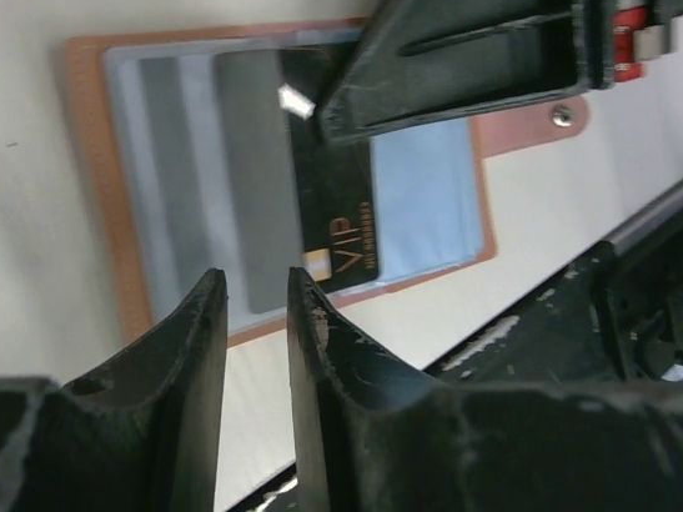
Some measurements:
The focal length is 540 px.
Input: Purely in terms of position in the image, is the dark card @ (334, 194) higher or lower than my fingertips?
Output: higher
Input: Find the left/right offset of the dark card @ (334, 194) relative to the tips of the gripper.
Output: right: 2.7 cm
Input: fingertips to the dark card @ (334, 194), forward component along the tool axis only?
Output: 4.4 cm
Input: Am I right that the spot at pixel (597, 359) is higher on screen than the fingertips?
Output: no
